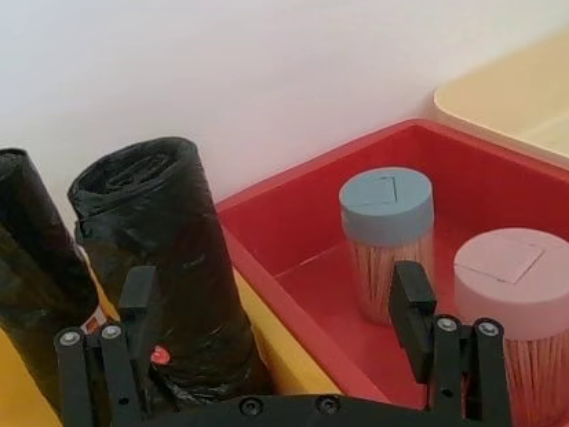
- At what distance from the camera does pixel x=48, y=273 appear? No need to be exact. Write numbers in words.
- Two hundred twenty-eight millimetres.
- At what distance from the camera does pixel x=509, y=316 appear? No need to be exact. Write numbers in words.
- Two hundred twenty-six millimetres.
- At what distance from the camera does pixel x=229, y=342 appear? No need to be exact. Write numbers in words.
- Two hundred twenty-four millimetres.
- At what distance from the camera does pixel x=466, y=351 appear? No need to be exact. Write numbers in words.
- One hundred forty-seven millimetres.
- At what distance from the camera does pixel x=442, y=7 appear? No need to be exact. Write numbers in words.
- Four hundred sixteen millimetres.
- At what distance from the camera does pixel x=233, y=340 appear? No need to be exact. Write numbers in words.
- Two hundred twenty-six millimetres.
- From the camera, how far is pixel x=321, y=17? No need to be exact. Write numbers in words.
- Three hundred sixty-one millimetres.
